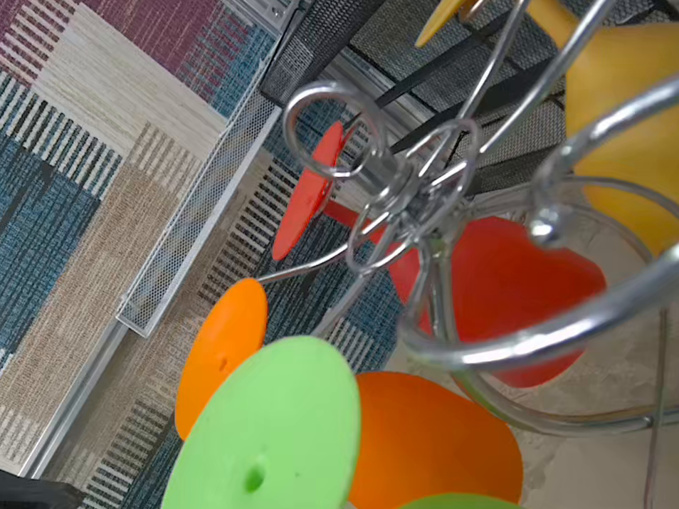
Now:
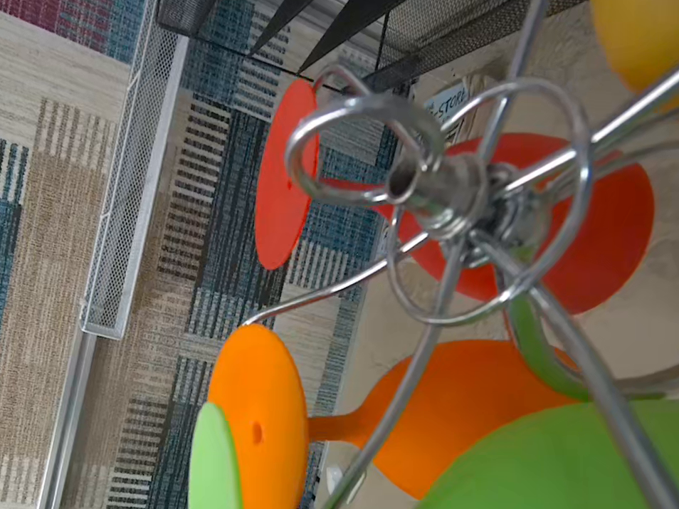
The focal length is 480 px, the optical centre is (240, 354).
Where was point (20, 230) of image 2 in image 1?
[93, 220]
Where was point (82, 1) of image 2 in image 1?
[205, 58]
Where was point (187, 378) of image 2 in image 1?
hidden
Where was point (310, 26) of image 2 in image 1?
[390, 135]
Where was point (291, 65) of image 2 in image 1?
hidden
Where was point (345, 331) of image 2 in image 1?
hidden
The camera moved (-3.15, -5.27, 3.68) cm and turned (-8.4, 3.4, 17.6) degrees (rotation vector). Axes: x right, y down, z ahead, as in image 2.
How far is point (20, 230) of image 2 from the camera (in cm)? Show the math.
Same point in image 1: (93, 220)
Lens distortion: small, but non-square pixels can throw off triangulation
Depth ~ 65.4 cm
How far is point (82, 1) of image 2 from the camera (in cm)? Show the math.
Same point in image 1: (205, 58)
Lens distortion: small, but non-square pixels can throw off triangulation
Depth ~ 63.3 cm
